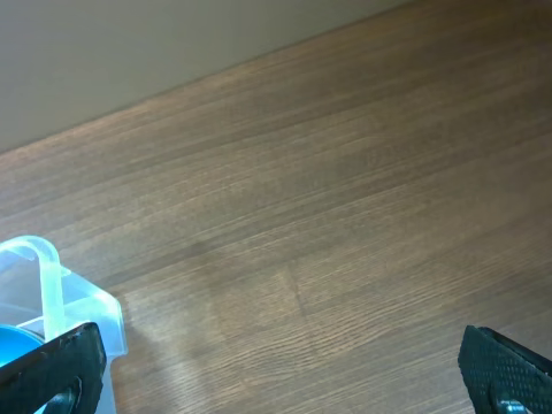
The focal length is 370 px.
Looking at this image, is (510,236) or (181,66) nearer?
(510,236)

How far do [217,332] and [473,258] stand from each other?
0.890 feet

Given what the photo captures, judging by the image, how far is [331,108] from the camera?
1.538ft

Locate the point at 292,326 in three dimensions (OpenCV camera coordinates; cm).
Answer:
(1.7, 11.8, 37.0)

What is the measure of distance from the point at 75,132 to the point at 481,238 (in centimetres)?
51.0

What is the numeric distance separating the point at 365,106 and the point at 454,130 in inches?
4.38

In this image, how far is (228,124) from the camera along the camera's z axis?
476 mm

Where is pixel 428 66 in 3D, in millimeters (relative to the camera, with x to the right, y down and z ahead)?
(200, -185, 479)

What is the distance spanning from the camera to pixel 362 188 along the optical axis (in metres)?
0.421

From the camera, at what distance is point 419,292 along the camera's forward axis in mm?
368

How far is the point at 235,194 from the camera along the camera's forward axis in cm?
43.6

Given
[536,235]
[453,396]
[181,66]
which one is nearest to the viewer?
[453,396]

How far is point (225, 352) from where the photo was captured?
36.8 centimetres

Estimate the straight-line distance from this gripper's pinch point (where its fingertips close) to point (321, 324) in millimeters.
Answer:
288

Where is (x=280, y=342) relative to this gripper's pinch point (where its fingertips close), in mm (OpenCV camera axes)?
(1, 98, 271)

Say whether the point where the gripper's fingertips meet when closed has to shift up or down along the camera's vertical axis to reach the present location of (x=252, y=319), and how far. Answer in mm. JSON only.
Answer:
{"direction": "down", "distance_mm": 79}

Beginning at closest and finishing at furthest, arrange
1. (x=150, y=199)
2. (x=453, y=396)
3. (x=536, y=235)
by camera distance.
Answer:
(x=453, y=396) → (x=536, y=235) → (x=150, y=199)

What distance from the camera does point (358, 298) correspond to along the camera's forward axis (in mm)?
373

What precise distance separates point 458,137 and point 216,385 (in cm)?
38.0

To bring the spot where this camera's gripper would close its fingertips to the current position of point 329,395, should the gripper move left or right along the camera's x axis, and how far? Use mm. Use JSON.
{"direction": "right", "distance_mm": 46}

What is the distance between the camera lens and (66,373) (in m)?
0.080

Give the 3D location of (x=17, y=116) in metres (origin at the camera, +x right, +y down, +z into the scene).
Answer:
(-0.311, -0.109, 0.458)

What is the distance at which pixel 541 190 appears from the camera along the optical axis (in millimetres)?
395

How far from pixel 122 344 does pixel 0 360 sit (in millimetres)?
104

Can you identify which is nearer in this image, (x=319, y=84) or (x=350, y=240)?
(x=350, y=240)

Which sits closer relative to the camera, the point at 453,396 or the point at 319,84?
the point at 453,396

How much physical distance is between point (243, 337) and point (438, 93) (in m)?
0.372
